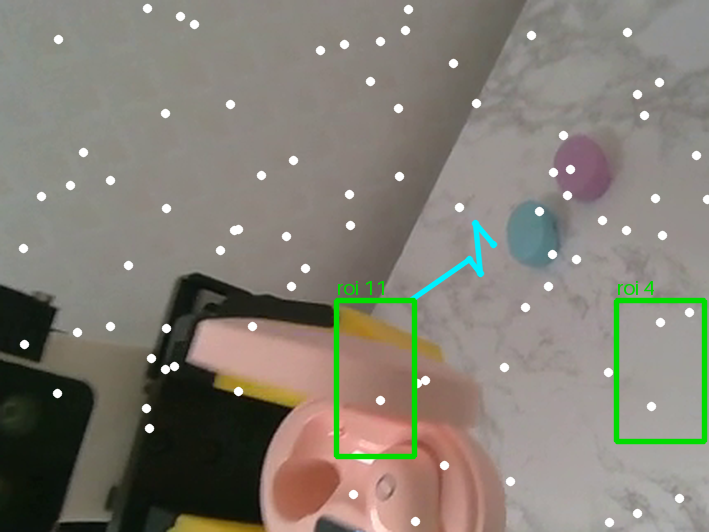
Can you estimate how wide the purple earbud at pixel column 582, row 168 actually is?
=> Somewhere near 4.4 centimetres.
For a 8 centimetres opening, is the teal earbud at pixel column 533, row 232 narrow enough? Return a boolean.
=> True
